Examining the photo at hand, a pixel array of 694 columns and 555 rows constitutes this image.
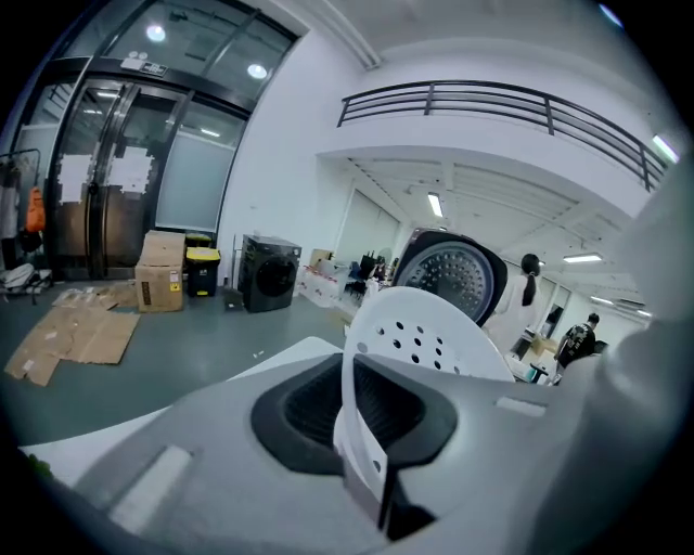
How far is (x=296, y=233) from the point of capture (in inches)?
109.74

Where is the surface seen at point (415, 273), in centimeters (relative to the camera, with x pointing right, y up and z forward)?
(15.1, 0.4, 32.9)

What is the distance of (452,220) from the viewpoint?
422.0 cm

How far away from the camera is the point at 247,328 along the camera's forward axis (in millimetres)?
1504

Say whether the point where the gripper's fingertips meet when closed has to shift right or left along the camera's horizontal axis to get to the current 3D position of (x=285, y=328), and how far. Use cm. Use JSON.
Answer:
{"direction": "left", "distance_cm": 67.3}

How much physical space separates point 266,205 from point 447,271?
2.552m

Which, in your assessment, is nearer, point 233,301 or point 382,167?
point 233,301

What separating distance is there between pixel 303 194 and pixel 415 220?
513.7cm

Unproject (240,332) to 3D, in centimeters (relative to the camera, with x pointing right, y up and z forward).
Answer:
(-103.8, -56.3, 141.8)

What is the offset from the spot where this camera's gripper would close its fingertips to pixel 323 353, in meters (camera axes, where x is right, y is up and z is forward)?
(-0.081, -0.220, 0.425)

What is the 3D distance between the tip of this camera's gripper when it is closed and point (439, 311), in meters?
0.110

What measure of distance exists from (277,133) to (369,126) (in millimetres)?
1317

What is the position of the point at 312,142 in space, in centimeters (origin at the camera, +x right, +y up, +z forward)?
(-52.7, 221.9, 224.4)

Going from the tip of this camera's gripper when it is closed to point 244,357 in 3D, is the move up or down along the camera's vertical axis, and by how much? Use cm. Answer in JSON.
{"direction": "down", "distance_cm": 63.4}

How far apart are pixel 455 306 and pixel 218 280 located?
270.7 centimetres

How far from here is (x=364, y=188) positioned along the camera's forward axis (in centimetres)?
369.3

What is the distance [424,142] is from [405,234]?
5.306m

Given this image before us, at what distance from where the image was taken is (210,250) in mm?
1755

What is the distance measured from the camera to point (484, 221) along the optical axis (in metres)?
3.131

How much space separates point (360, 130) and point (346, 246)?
8.494 feet

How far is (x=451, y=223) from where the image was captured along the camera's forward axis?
178.17 inches

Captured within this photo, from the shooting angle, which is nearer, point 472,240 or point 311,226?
point 472,240

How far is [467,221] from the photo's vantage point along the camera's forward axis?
3.679 meters

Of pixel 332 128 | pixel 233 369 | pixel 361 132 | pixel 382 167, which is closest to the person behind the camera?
pixel 233 369

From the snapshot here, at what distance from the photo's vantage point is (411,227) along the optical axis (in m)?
6.393

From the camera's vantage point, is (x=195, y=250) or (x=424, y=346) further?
(x=195, y=250)

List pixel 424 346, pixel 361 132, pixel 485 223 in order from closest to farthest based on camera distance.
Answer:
1. pixel 424 346
2. pixel 361 132
3. pixel 485 223
